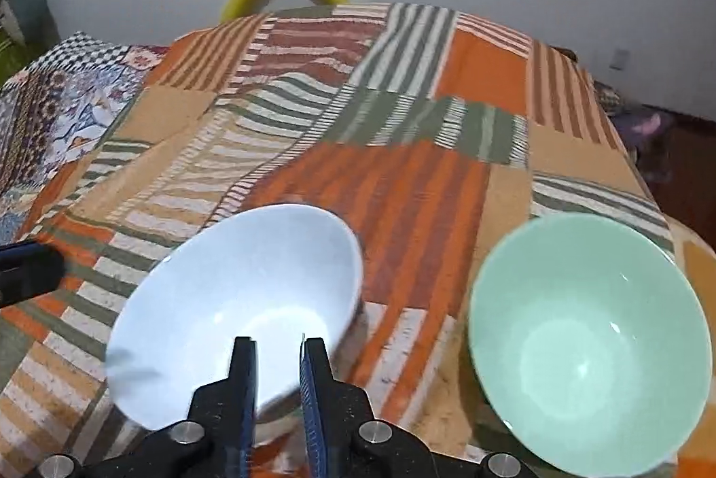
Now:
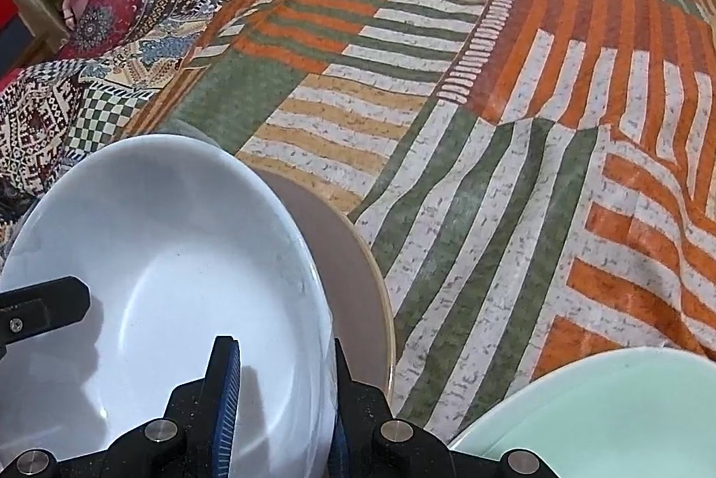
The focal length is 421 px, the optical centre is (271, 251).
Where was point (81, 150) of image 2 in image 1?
out of view
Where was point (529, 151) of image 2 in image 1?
hidden
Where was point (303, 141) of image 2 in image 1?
[20, 419]
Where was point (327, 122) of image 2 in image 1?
[35, 403]
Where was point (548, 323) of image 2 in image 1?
out of view
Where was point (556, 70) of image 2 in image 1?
hidden
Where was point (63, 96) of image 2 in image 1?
out of view
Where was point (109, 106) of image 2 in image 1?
out of view
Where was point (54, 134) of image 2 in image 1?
out of view
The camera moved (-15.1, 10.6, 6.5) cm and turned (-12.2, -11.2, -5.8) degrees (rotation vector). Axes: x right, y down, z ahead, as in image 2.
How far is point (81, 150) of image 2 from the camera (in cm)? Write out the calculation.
In image 1: out of view, so can't triangulate
Depth ~ 52.9 cm
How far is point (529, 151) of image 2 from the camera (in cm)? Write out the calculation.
In image 1: hidden, so can't triangulate
Depth ~ 16.5 cm
